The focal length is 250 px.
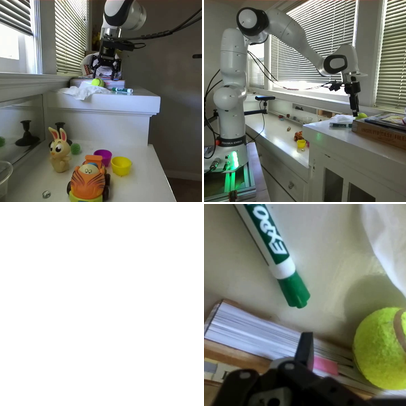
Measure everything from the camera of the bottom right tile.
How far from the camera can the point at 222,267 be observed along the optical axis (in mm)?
190

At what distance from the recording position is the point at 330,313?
210 millimetres

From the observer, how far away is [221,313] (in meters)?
0.185

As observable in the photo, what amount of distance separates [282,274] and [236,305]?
52 mm

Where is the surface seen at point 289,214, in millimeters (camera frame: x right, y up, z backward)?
(-10, 60, -168)

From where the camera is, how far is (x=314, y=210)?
166 millimetres

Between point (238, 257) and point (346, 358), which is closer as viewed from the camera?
point (238, 257)

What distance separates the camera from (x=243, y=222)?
16.1 centimetres

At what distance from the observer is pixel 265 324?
0.651 feet

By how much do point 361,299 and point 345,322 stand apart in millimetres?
26

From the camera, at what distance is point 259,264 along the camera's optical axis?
0.188m

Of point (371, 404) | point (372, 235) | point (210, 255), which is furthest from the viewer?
point (210, 255)

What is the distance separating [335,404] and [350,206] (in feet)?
0.427

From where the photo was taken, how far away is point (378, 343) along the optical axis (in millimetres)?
167

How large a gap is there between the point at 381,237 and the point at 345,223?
0.087 feet

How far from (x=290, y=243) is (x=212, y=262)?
5.8 cm

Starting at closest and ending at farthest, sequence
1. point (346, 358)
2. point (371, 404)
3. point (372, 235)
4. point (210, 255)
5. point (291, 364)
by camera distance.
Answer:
point (371, 404) < point (291, 364) < point (372, 235) < point (210, 255) < point (346, 358)

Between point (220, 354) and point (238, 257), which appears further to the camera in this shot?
point (238, 257)

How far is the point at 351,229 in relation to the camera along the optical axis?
172 millimetres

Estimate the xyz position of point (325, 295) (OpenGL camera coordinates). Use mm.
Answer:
(17, 8, -201)

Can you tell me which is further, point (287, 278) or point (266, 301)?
point (266, 301)

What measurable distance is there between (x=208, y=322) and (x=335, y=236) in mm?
105

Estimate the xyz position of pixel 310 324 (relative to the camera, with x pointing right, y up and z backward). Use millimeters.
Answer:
(5, -17, -217)
